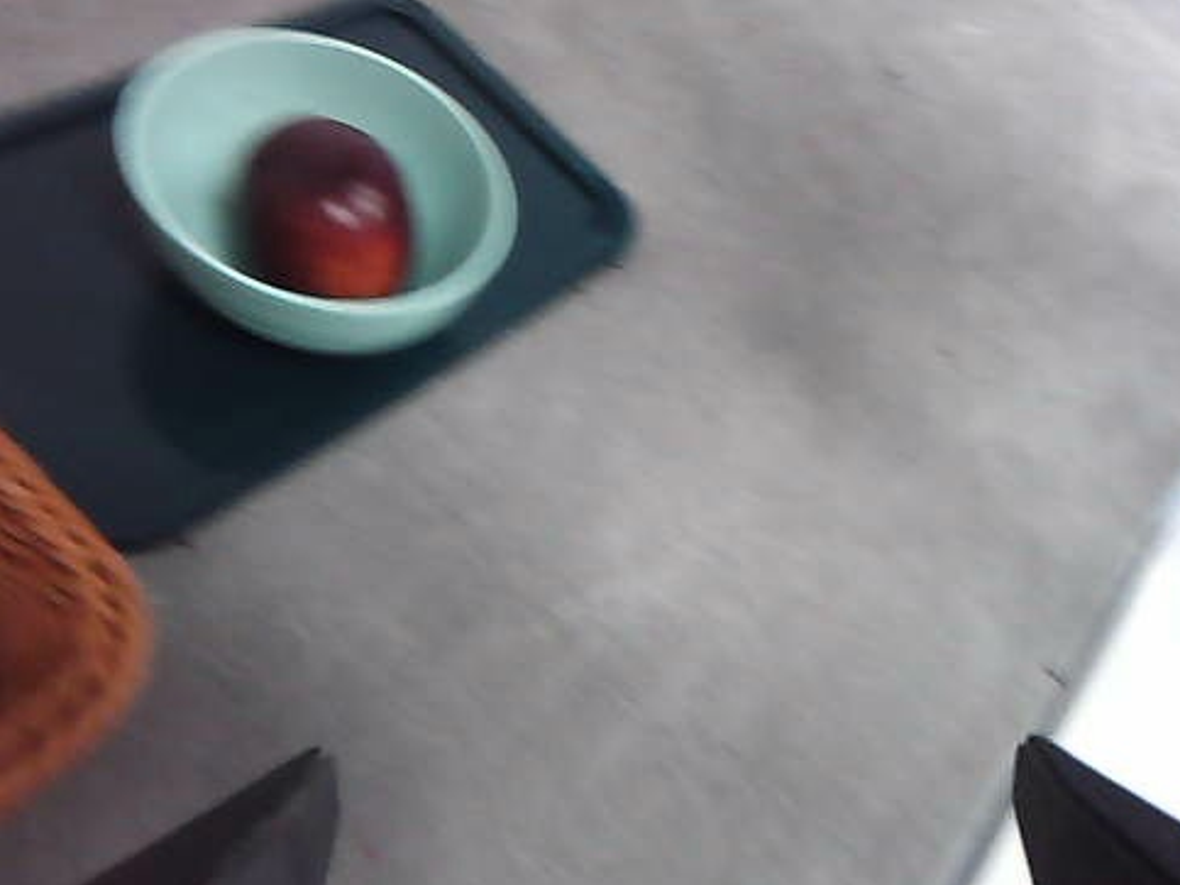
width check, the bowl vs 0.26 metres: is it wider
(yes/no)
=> no
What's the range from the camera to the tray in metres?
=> 0.355 metres
